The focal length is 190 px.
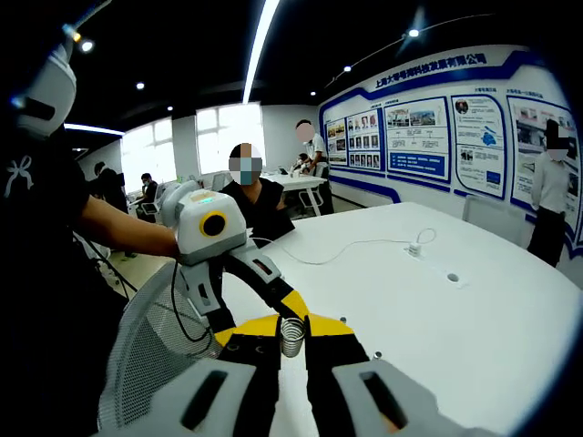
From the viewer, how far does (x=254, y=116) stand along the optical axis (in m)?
4.130

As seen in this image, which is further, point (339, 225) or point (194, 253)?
point (339, 225)

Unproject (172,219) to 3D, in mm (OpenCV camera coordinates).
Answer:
(-122, -6, 163)

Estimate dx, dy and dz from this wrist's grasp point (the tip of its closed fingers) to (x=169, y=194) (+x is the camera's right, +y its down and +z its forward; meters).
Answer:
(-0.130, -0.093, 0.037)

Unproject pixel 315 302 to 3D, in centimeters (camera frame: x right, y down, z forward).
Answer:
(4.7, 17.4, 40.7)

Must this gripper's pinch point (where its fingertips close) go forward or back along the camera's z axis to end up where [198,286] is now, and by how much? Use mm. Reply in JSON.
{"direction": "forward", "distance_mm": 38}

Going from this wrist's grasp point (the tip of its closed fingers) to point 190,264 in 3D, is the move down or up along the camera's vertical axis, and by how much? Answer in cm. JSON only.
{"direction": "up", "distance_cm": 2.2}

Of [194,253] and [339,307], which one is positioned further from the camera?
[339,307]

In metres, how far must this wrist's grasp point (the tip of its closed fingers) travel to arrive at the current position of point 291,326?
0.017

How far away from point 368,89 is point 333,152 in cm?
189.0

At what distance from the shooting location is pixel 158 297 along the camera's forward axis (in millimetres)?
261

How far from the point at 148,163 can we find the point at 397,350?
5.436 m

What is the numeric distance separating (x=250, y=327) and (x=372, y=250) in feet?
1.932

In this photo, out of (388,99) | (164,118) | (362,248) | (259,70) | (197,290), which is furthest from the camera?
(164,118)

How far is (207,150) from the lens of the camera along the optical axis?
4069mm

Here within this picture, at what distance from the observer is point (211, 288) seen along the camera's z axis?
0.547 feet

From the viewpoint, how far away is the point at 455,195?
5.347ft

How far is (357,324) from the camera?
33.1 cm

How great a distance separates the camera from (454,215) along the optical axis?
5.598 ft

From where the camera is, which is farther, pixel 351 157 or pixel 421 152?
pixel 351 157

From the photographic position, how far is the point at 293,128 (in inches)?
175.98

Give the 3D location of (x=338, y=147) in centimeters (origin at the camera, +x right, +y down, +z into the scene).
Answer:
(98.0, -175.1, 401.3)

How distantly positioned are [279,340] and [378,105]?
3380mm

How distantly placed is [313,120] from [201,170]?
3150 mm

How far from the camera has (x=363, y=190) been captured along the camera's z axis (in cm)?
355.6

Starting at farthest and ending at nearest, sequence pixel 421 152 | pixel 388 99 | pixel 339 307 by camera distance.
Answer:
pixel 388 99 > pixel 421 152 > pixel 339 307

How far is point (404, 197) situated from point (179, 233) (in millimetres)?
2957
